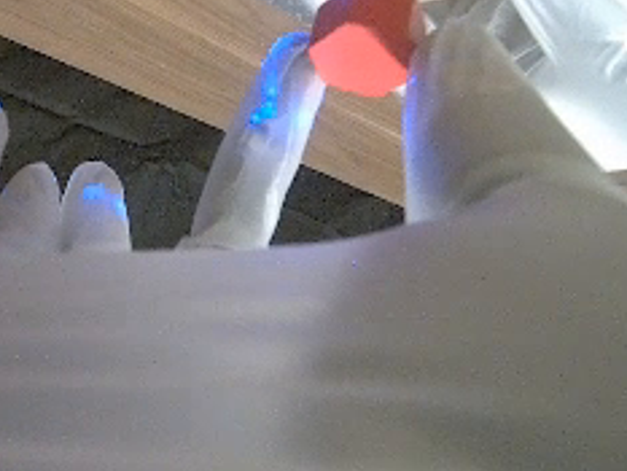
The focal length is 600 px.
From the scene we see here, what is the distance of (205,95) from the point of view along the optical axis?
65.8 centimetres

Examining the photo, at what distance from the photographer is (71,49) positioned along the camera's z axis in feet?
1.881

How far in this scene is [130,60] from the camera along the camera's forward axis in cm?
58.9

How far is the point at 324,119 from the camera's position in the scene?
2.284ft

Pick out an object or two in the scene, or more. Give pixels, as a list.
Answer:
- red screw (356, 41)

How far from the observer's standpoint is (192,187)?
730 mm

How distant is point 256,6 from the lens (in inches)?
18.98

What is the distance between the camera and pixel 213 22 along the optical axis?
510mm

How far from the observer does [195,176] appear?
0.732 meters
